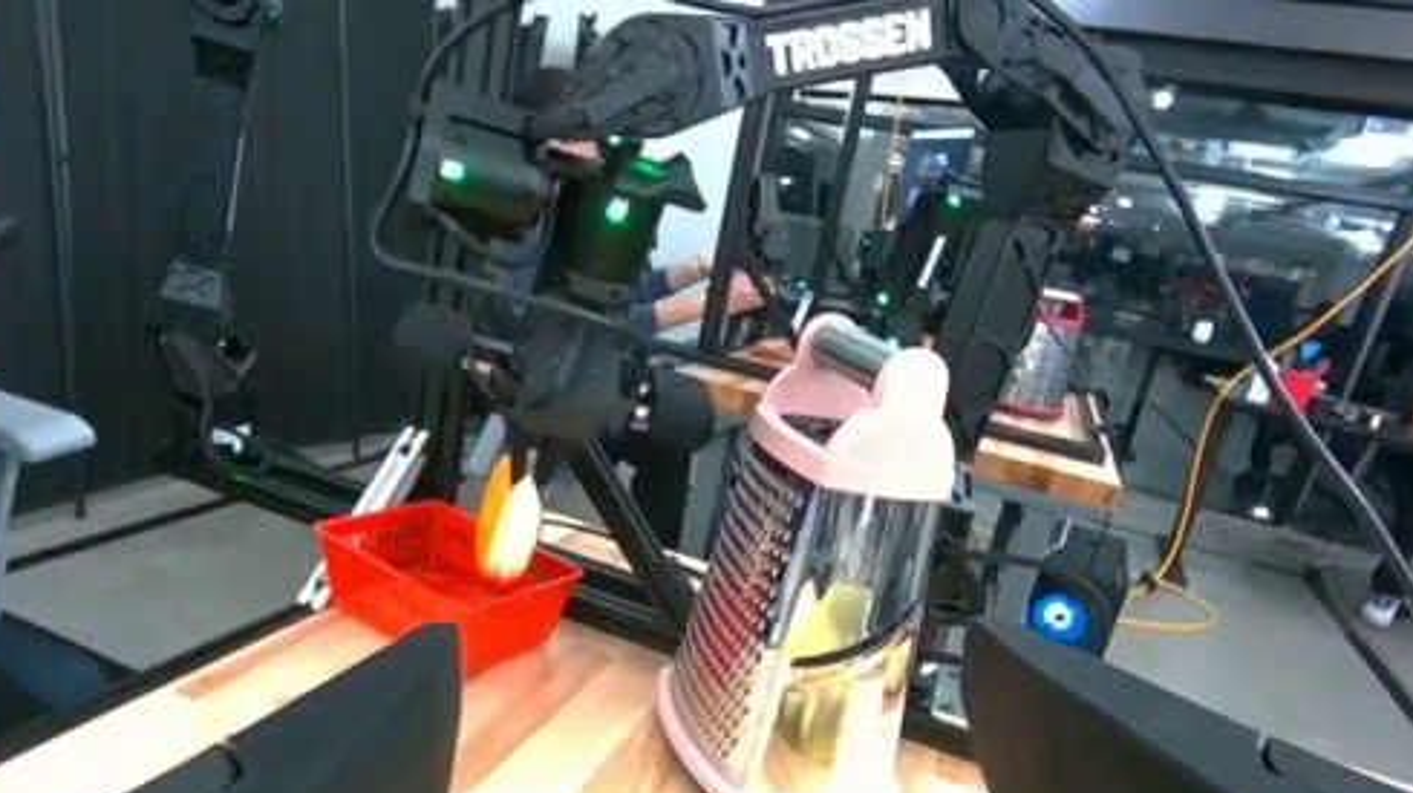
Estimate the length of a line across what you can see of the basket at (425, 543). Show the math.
Physical span ≈ 17.1 cm
Edge pixels: (320, 522), (548, 634)
Apparent span = sqrt((548 - 320)^2 + (634 - 522)^2) = 254 px
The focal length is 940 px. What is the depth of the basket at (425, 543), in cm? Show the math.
Depth = focal length * physical span / apparent span = 940 * 17.1 / 254 = 63.3 cm
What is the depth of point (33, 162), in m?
2.356
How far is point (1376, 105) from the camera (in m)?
3.559
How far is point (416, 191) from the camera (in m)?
0.462
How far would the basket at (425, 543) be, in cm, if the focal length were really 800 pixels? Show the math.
Depth = focal length * physical span / apparent span = 800 * 17.1 / 254 = 53.9 cm
